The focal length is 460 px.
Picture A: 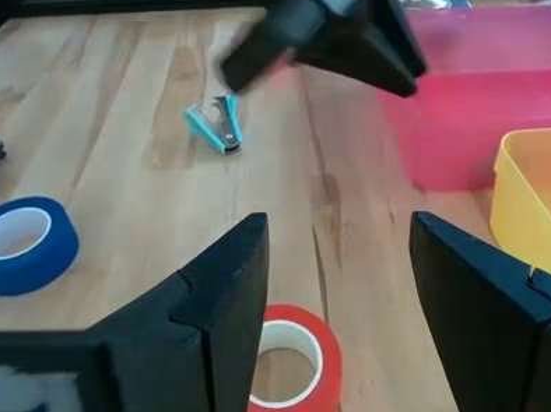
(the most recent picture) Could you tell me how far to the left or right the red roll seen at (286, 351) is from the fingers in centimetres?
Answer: Estimate: 2.2 centimetres left.
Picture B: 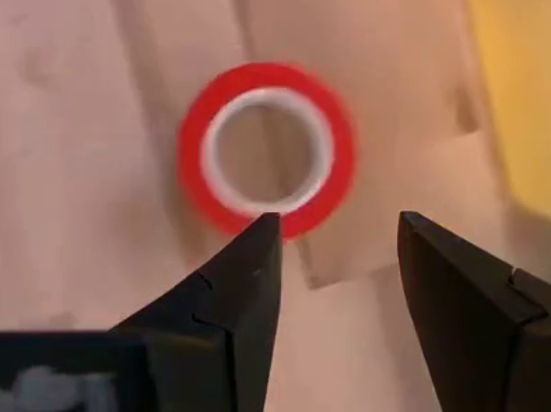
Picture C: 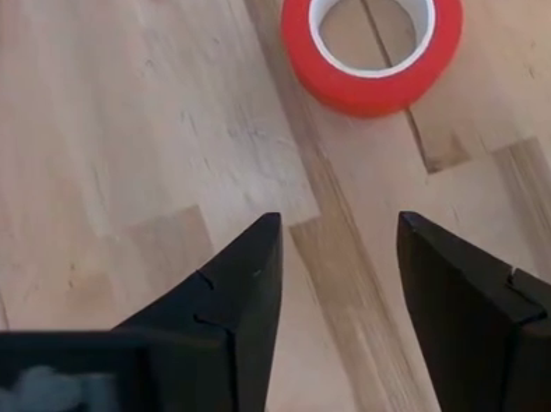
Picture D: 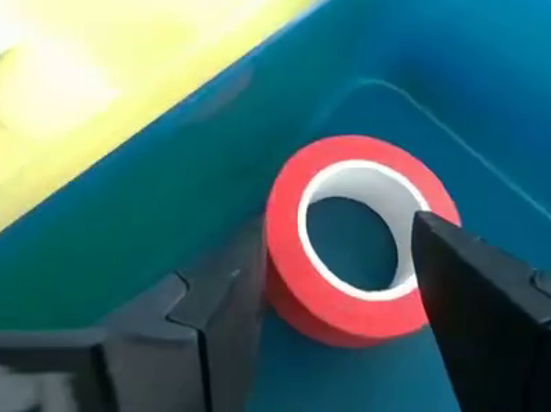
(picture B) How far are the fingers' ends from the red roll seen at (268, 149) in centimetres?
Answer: The fingertips are 7.8 centimetres from the red roll seen at (268, 149).
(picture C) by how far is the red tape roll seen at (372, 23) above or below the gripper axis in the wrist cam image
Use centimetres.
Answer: 4.4 centimetres up relative to the gripper axis.
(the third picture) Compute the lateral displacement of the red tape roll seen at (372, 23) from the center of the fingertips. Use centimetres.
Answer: Probably 1.5 centimetres right.
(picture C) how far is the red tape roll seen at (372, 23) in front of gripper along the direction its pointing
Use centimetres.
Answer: 9.2 centimetres.
